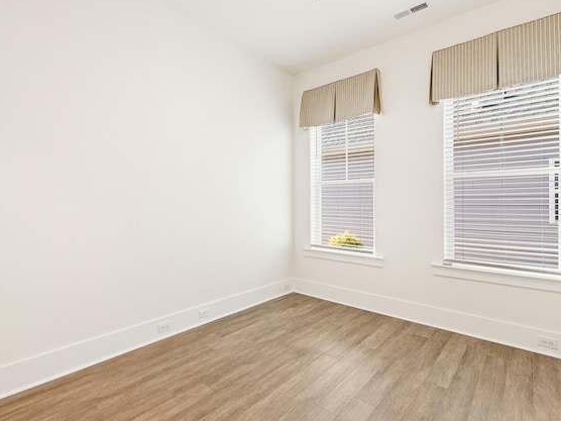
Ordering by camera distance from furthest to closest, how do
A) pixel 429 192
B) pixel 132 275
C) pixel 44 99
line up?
1. pixel 429 192
2. pixel 132 275
3. pixel 44 99

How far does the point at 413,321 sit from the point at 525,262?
116 cm

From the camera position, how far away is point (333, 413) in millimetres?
1787

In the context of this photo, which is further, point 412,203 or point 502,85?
point 412,203

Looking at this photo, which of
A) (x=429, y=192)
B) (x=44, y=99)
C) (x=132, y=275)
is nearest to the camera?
(x=44, y=99)

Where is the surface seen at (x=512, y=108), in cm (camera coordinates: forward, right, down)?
(268, 209, -92)

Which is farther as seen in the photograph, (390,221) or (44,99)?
(390,221)

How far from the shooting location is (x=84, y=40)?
7.47 ft

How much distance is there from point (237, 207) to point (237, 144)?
73cm

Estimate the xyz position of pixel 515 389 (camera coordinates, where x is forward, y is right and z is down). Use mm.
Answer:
(2017, 1590, 1211)

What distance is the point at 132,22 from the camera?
8.35 feet

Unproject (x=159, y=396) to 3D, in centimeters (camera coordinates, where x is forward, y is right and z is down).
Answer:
(194, -79, 122)

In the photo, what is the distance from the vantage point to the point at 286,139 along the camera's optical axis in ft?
13.7

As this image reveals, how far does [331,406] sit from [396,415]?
381 millimetres

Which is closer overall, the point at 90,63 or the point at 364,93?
the point at 90,63

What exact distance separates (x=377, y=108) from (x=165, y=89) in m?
2.27

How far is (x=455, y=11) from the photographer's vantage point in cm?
282

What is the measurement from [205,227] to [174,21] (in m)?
2.03

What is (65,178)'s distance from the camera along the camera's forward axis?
2.20m

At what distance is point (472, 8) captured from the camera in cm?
278

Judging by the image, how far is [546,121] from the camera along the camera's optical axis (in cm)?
251

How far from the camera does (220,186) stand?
10.8ft

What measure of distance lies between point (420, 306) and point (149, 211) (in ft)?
9.45
